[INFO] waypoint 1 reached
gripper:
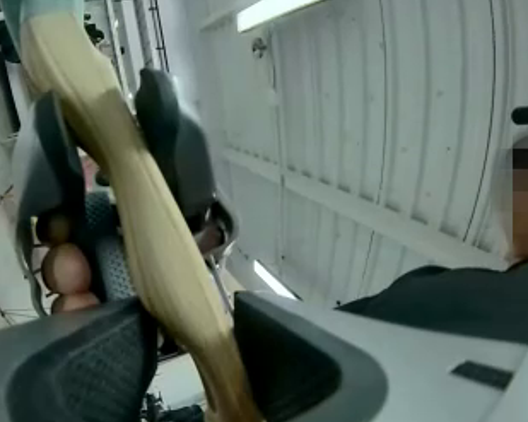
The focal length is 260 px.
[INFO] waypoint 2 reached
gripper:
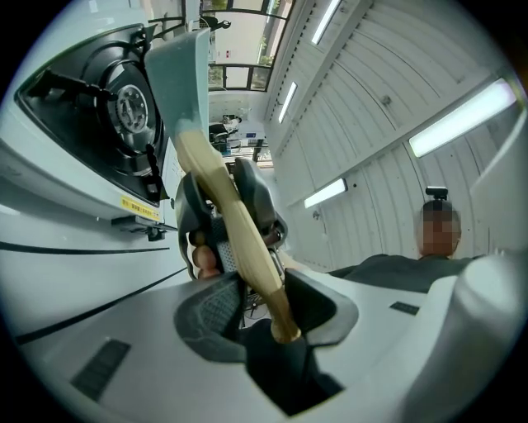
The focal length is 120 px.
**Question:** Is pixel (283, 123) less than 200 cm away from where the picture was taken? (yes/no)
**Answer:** No.

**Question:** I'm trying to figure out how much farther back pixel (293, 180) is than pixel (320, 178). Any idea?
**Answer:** 114 cm.

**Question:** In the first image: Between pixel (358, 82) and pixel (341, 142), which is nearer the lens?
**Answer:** Pixel (358, 82).

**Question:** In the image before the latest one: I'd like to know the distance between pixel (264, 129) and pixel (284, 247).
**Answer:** 156 cm.

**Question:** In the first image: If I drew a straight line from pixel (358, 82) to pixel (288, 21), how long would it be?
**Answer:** 94 cm.

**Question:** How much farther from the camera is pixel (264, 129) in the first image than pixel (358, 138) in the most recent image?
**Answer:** 152 cm.

